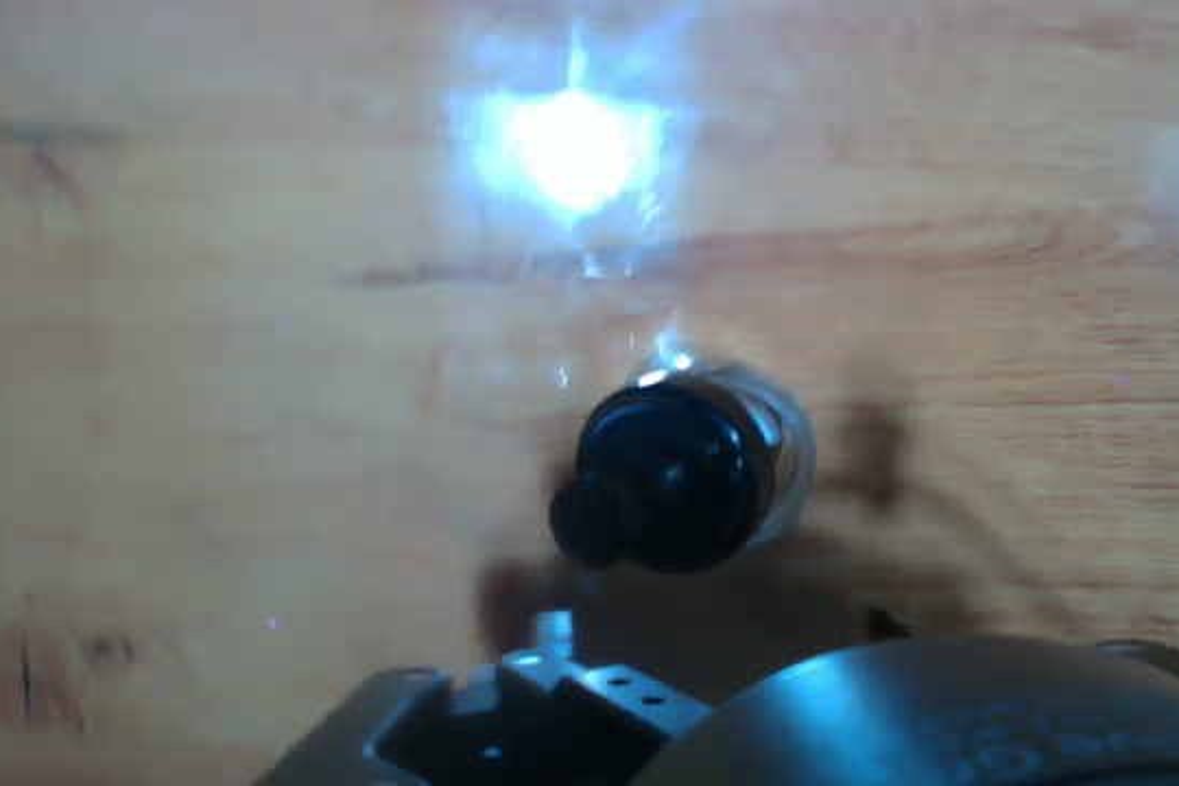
Before I pick it up, is the small round glossy black lid wider than 4 inches? -> no
Camera distance of the small round glossy black lid? In inches, please. -> 11.6
